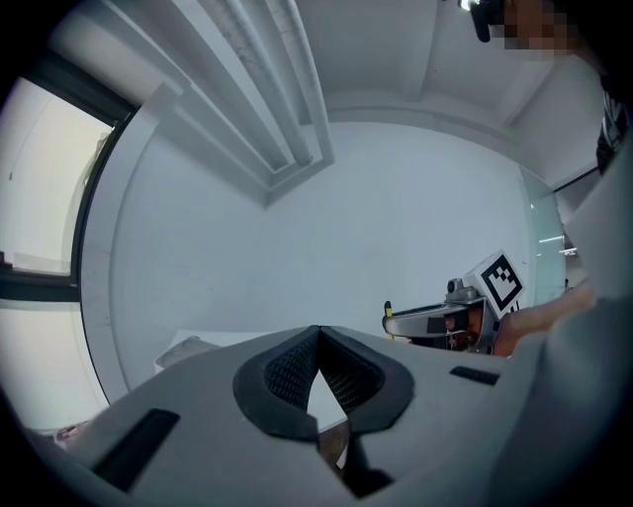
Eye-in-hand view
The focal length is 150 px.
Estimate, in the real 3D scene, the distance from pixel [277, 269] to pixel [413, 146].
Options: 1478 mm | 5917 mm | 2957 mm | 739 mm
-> 1478 mm
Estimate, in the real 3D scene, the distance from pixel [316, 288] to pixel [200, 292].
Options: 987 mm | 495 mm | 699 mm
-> 699 mm
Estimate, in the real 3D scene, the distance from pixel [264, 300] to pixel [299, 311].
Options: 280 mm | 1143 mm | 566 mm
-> 280 mm
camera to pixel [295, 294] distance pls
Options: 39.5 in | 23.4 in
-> 39.5 in
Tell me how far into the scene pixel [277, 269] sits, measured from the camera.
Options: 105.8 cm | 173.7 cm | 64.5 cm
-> 105.8 cm
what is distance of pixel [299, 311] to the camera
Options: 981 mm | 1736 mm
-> 981 mm
